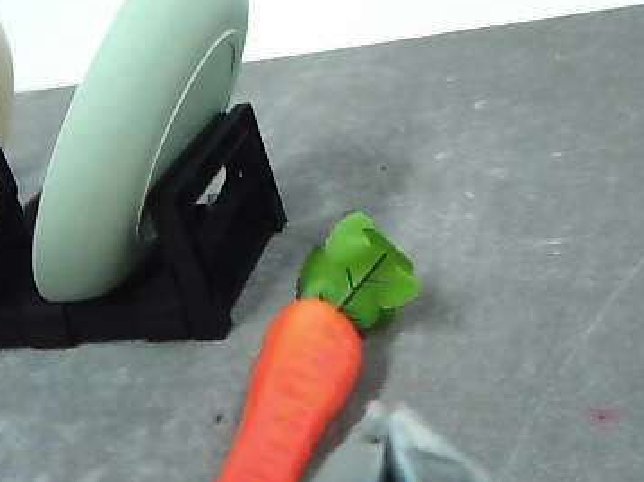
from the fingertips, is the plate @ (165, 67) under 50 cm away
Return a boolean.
true
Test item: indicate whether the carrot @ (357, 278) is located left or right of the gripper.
left
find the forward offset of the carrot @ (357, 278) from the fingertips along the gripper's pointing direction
0.212 m
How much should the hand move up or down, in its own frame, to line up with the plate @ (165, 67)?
0.032 m up
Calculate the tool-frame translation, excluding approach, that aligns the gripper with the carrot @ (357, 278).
0.013 m to the left / 0.056 m down
